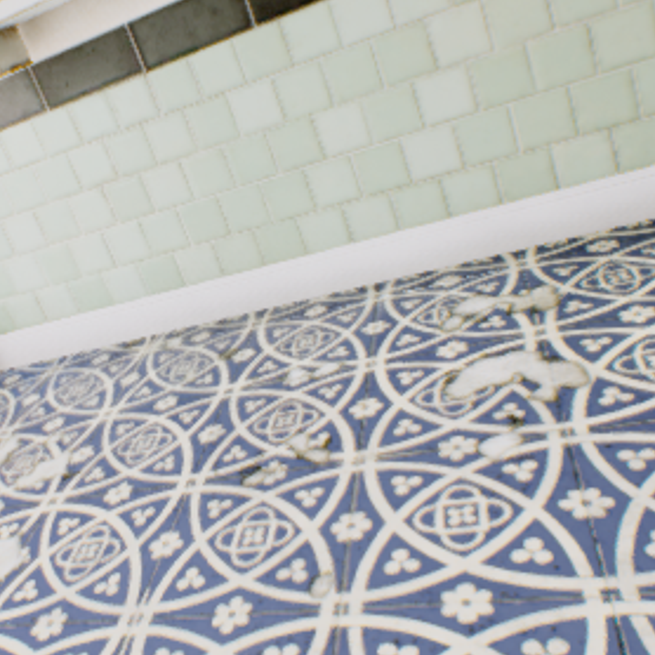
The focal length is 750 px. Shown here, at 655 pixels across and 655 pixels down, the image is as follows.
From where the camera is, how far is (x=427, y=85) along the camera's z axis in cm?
241

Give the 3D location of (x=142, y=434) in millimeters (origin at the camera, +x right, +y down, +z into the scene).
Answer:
(-573, 325, 2252)

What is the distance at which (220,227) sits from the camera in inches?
106

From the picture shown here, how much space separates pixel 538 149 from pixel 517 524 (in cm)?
133

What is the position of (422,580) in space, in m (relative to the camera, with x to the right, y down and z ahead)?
(0.16, 0.46, 1.49)

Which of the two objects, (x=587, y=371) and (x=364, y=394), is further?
(x=364, y=394)

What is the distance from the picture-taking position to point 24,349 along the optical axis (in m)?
3.04

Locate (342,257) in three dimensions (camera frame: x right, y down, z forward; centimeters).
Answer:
(3, -25, 270)

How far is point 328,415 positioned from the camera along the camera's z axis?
2.06m

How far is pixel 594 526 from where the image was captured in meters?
1.51

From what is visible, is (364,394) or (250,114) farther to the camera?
(250,114)

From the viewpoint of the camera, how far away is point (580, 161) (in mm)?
2482

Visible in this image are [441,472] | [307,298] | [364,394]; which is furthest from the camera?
[307,298]

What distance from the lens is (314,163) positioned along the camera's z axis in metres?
2.55

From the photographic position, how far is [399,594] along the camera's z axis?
1467mm

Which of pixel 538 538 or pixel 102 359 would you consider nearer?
pixel 538 538

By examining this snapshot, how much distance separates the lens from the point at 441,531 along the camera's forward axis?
1586 mm

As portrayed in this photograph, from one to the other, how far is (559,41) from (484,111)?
27 centimetres

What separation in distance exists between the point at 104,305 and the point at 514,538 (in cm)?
190

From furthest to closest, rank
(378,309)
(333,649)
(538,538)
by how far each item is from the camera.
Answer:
(378,309) → (538,538) → (333,649)

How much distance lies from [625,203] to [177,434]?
152 cm

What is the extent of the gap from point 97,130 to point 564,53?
1492 mm

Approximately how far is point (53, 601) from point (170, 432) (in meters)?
0.65
